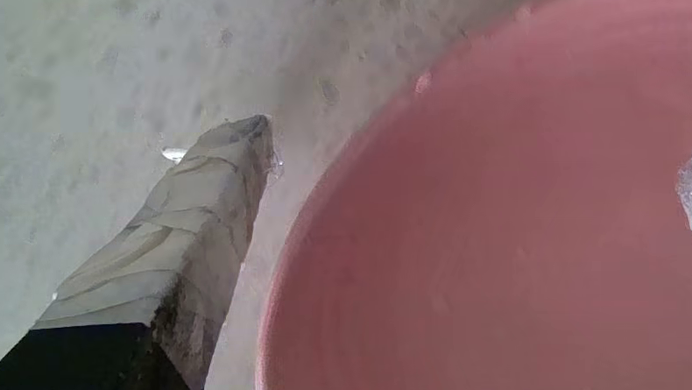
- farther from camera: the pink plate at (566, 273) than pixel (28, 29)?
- yes
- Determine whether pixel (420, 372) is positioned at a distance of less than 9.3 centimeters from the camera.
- no
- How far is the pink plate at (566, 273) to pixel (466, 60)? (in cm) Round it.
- 7 centimeters
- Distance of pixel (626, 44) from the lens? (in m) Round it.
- 0.13 meters
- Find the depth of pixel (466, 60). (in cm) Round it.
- 13 centimeters
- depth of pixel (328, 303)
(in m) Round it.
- 0.15 meters
